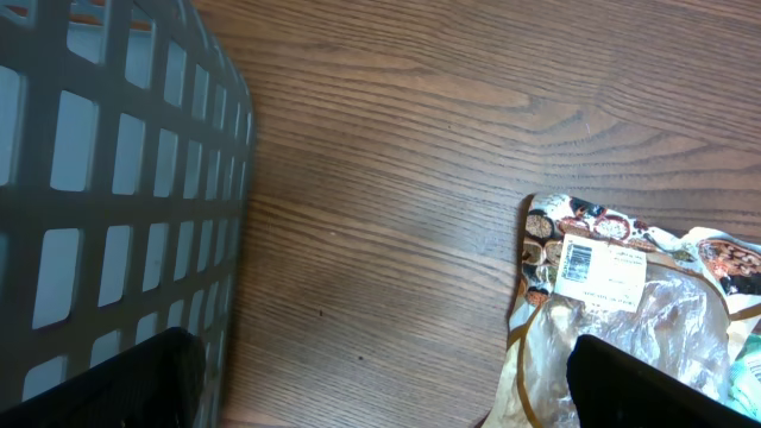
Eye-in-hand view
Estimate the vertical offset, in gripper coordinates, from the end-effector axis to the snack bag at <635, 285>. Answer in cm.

Shift 7.4 centimetres down.

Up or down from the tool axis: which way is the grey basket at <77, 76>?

Move up.

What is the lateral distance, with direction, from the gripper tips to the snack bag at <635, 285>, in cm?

Looks like 16.1 centimetres to the right.

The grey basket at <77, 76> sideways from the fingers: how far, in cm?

8.4 centimetres to the left, more or less.

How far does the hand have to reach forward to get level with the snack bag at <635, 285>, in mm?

128 millimetres in the pointing direction.

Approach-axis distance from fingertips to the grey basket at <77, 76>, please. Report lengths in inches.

I'd say 1.6 inches.

